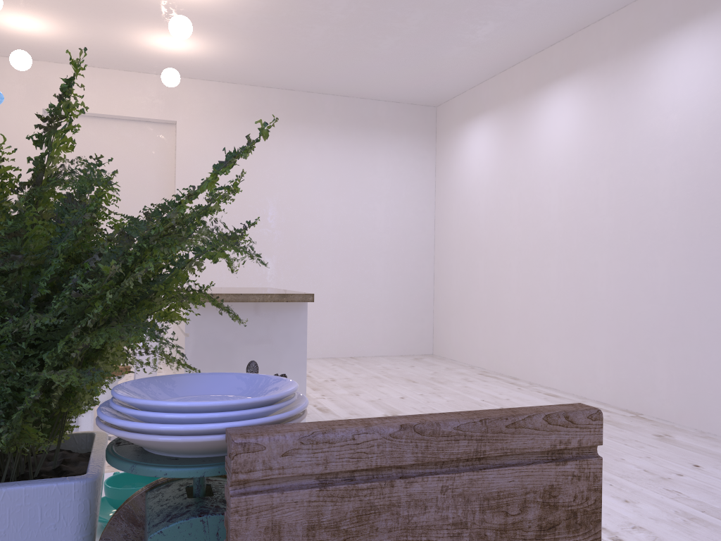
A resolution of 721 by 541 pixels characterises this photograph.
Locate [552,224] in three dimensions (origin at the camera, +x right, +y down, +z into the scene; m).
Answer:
(1.63, -0.39, 5.32)

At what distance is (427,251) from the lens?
290 inches

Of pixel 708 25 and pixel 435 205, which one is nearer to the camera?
pixel 708 25

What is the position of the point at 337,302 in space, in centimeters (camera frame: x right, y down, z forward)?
(-26, 36, 698)

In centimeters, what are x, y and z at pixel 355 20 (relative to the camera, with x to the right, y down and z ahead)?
(-4, -196, 490)

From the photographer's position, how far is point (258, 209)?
6.68 m

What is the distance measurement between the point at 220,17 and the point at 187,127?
5.80 ft

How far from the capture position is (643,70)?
4391 millimetres

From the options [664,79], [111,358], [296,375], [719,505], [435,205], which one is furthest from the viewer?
[435,205]

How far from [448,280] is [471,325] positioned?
0.70m

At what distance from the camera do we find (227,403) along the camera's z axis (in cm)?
43

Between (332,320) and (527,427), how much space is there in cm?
652

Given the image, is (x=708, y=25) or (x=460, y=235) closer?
(x=708, y=25)

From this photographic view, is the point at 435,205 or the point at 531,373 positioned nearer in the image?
the point at 531,373

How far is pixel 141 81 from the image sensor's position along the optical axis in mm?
6271

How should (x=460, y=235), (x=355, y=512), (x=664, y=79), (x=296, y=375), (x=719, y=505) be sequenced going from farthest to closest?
(x=460, y=235) > (x=664, y=79) > (x=296, y=375) > (x=719, y=505) > (x=355, y=512)

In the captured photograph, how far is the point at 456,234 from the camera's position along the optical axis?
6.89 metres

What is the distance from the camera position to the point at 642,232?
14.4 ft

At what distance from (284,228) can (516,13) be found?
323 centimetres

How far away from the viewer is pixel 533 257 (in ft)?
18.3

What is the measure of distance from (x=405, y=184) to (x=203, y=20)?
10.1 ft

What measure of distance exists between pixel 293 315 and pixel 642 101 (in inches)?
115

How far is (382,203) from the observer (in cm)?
717
